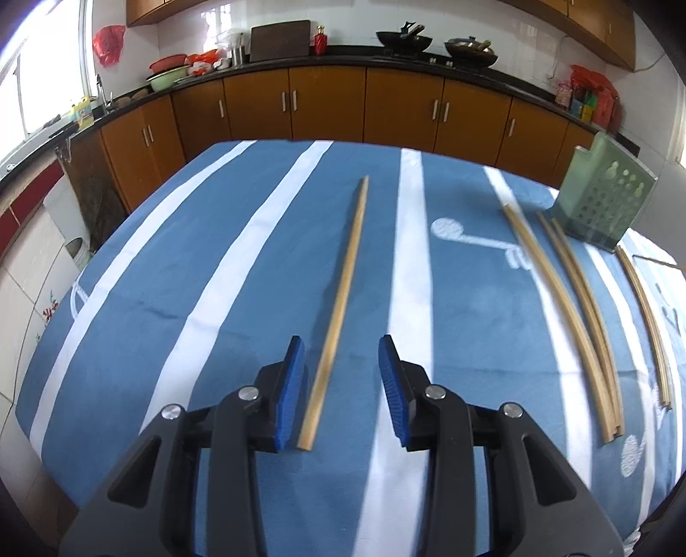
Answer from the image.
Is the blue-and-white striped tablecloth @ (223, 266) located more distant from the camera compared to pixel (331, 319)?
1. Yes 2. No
1
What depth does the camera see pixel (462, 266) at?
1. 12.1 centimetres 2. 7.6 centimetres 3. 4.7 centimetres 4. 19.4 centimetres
4
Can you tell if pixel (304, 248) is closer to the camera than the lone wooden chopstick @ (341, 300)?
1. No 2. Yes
1
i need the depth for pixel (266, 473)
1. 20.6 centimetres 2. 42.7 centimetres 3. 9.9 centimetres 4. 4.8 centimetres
3
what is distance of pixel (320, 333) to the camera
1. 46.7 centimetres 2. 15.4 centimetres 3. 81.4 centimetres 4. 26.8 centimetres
2
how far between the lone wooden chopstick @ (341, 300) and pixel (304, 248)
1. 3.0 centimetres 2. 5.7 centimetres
2
